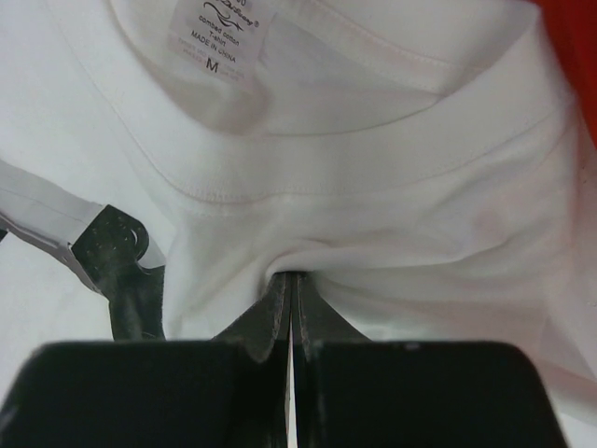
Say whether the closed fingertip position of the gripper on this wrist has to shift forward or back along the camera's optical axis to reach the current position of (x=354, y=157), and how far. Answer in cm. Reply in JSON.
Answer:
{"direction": "back", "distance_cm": 1.9}

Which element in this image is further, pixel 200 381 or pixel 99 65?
pixel 99 65

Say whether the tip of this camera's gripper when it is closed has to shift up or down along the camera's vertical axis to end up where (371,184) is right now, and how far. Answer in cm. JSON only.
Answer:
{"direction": "up", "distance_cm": 3.5}

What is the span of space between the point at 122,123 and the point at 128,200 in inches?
1.32

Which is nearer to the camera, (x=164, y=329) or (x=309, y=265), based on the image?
(x=309, y=265)

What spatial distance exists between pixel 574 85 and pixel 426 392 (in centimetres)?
12.7

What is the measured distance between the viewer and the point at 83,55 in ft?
0.456

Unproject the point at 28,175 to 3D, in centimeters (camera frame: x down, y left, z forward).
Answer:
(-2.3, 12.4, 16.7)

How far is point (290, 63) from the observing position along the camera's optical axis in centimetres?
13.1

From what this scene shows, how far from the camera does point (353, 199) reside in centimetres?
13.1

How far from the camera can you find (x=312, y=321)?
8.9 cm

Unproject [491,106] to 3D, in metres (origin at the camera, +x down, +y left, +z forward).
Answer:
(-0.039, -0.064, 0.120)

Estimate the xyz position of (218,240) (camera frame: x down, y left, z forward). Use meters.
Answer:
(0.006, 0.030, 0.140)

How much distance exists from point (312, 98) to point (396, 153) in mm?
36

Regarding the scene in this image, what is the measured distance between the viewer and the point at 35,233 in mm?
174

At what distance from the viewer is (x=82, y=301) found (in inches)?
7.23

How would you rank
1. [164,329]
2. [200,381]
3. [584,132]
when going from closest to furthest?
[200,381], [584,132], [164,329]

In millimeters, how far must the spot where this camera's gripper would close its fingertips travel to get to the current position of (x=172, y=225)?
54

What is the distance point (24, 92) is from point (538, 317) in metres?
0.225

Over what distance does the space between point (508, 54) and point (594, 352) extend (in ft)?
0.369

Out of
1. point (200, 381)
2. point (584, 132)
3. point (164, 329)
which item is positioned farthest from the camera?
point (164, 329)

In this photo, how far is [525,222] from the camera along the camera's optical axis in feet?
0.414

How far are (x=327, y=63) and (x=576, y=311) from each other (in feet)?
0.419

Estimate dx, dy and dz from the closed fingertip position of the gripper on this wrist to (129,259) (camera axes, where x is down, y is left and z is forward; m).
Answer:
(-0.005, 0.075, 0.017)

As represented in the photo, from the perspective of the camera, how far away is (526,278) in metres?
0.131

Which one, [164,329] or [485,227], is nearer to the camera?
[485,227]

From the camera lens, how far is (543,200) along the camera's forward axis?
0.410ft
